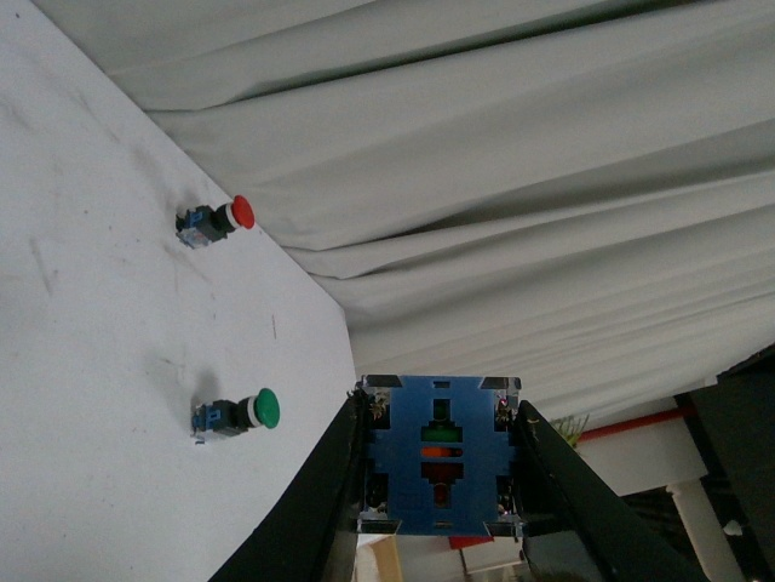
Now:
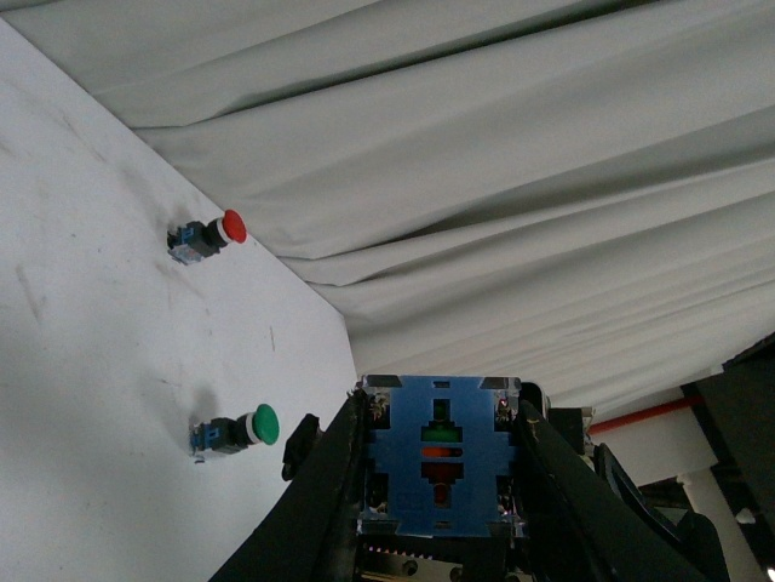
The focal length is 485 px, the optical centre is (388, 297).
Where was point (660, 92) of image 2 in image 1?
[668, 98]
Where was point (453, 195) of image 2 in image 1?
[459, 193]
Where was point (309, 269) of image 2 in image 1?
[312, 261]
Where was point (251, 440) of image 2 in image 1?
[252, 423]
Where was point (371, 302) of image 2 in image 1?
[372, 296]
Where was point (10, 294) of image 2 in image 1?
[23, 265]
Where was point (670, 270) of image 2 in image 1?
[669, 278]
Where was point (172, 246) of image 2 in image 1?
[180, 229]
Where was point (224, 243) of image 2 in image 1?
[232, 228]
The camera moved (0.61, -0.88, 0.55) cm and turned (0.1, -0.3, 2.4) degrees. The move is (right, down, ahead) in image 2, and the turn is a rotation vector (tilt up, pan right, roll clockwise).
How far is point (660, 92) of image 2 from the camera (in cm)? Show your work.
Match in image 1: (668, 98)
Lens distortion: small
Without the rotation = (668, 98) rotated by (-0.1, 0.3, -2.4) degrees = (663, 87)
Shift in y = 87 − 92 = -5 px, too small to triangulate
Depth ≈ 58.5 cm
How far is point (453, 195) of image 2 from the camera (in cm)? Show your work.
Match in image 1: (459, 193)
Lens distortion: small
Without the rotation = (459, 193) rotated by (-0.1, 0.3, -2.4) degrees = (457, 191)
Shift in x = 457 − 453 = 4 px, too small to triangulate
Depth ≈ 69.5 cm
